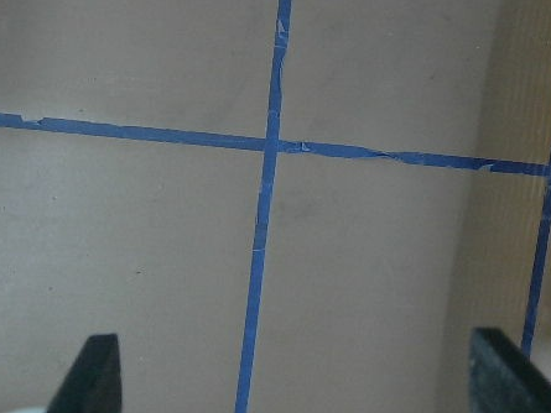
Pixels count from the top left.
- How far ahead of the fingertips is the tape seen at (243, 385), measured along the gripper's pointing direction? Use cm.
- 28.9 centimetres
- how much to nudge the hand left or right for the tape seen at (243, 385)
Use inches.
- 0.7 inches to the left
